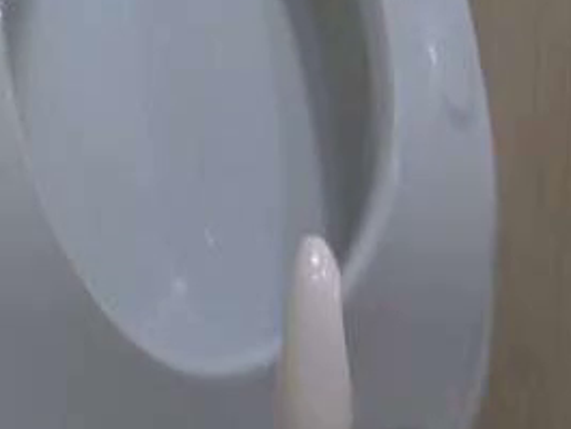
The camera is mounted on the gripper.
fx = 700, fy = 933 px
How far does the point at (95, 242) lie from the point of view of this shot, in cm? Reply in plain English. The point at (95, 242) sits about 33.8 cm away.
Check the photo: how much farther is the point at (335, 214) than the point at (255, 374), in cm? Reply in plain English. About 10.0 cm further away.
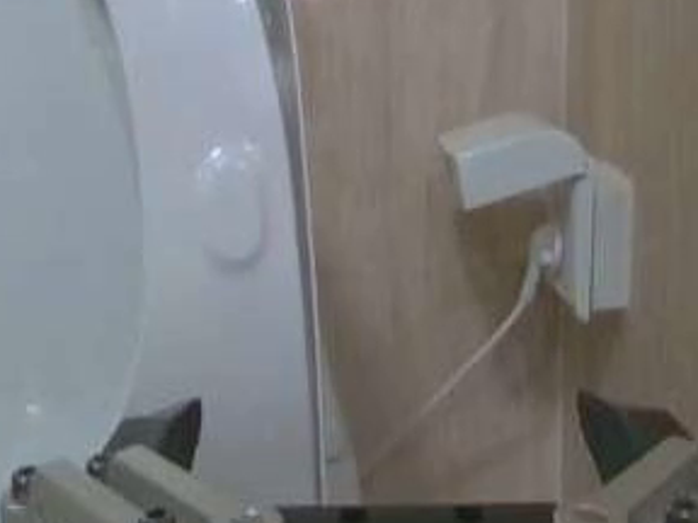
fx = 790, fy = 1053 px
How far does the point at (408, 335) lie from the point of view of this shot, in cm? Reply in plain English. The point at (408, 335) sits about 77.0 cm away.
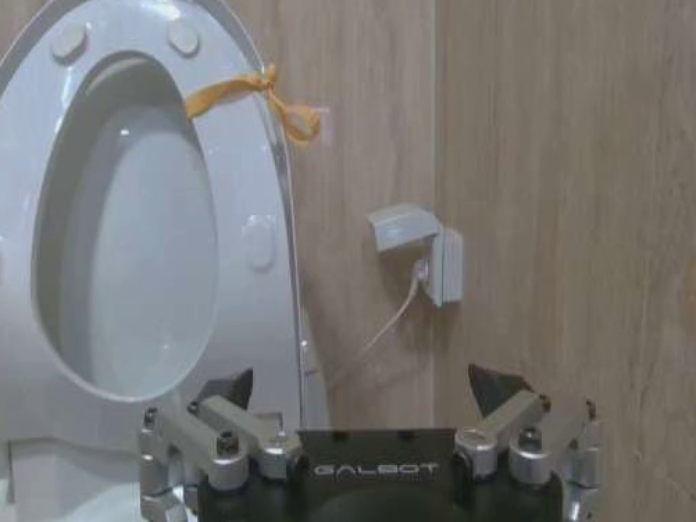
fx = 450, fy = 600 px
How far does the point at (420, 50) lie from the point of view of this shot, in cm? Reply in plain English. The point at (420, 50) sits about 86.2 cm away.
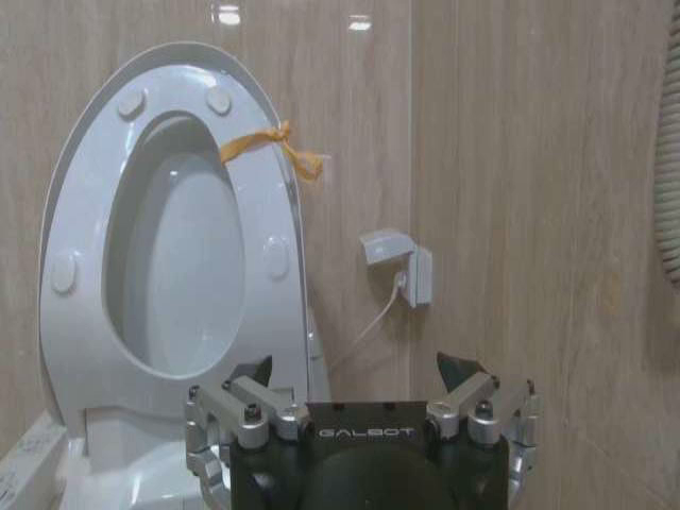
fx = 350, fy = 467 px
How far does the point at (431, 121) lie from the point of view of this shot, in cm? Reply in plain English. The point at (431, 121) sits about 84.5 cm away.
